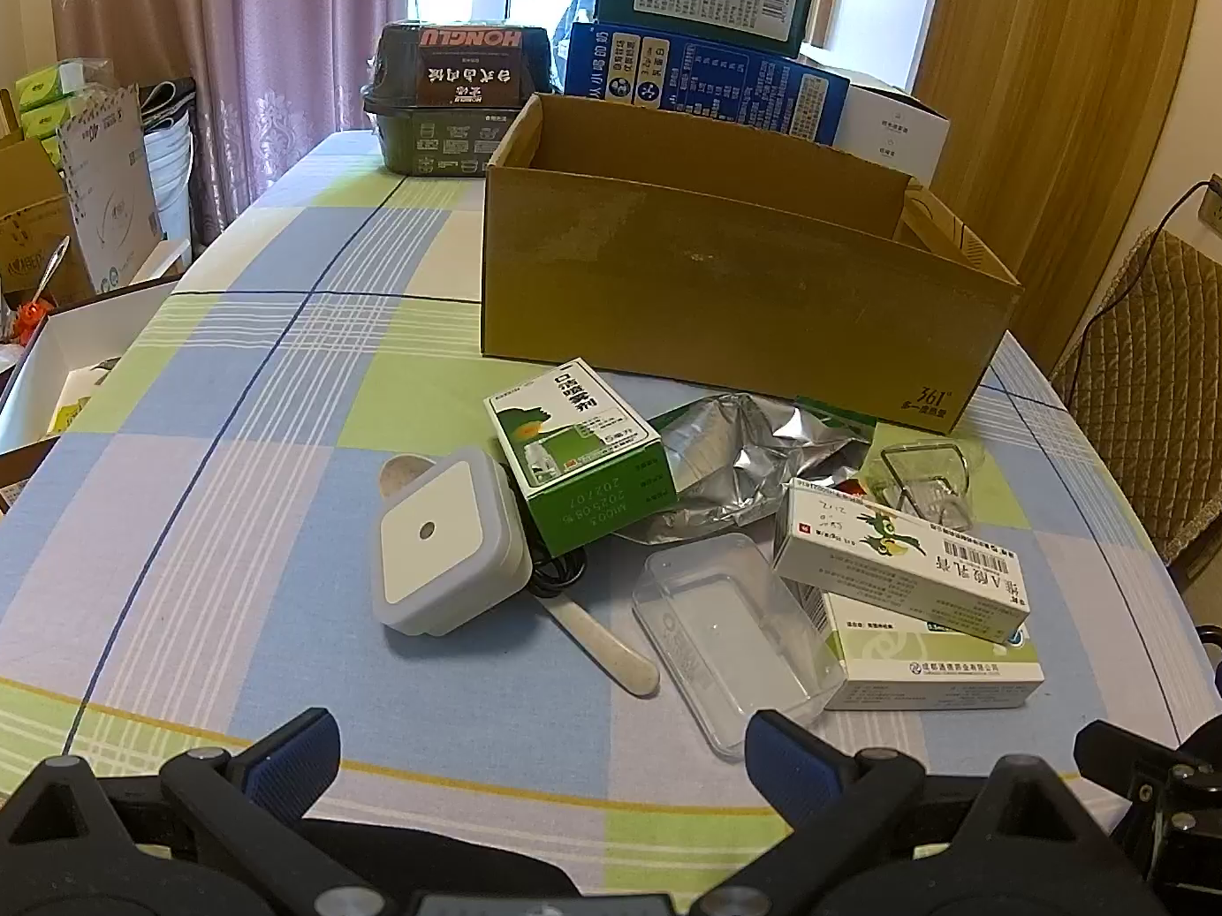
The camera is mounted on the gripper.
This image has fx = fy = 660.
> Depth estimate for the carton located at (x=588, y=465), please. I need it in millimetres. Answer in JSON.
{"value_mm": 252}
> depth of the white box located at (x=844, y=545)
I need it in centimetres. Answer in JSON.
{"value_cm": 26.6}
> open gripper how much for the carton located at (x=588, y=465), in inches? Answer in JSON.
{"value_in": 2.3}
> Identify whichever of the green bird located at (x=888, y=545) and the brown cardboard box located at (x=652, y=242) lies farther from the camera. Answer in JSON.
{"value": "brown cardboard box"}
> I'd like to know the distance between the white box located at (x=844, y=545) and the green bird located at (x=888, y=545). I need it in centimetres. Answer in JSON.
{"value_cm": 2.5}
